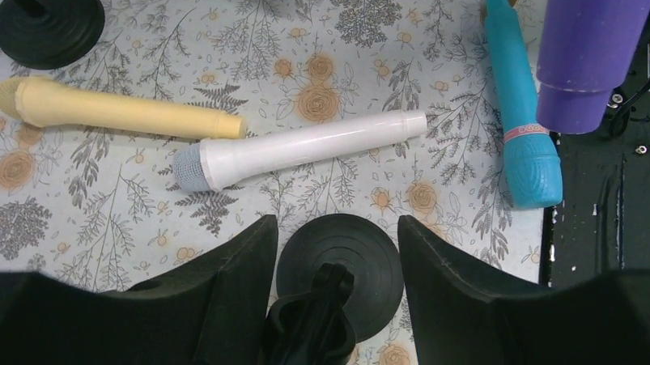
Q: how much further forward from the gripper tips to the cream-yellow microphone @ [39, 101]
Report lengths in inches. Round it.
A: 7 in
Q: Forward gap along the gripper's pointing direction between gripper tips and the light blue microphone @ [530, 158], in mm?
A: 119 mm
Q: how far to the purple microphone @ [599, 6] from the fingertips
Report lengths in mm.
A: 120 mm
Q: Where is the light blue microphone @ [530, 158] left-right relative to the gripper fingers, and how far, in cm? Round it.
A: 16 cm to the right
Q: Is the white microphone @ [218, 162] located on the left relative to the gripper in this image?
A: yes
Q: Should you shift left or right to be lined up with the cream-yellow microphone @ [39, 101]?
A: left
